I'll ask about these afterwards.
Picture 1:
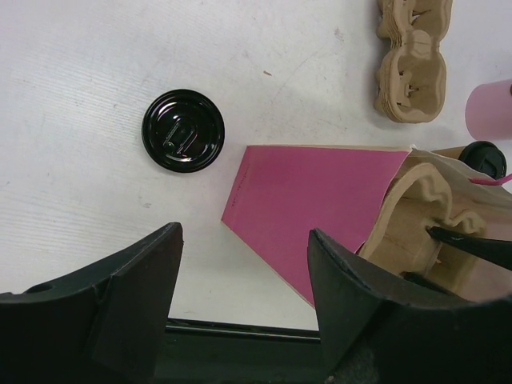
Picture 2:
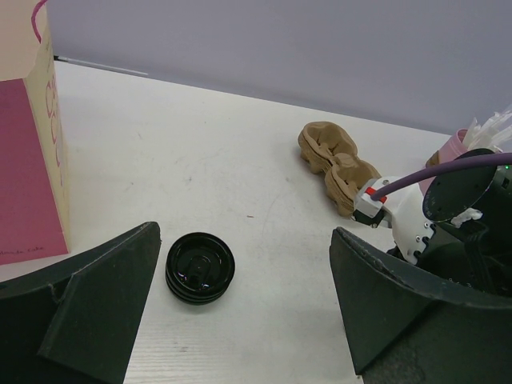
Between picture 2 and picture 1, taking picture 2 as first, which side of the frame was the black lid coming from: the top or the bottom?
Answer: the bottom
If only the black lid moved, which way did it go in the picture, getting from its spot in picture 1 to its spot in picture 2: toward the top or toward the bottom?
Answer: toward the bottom
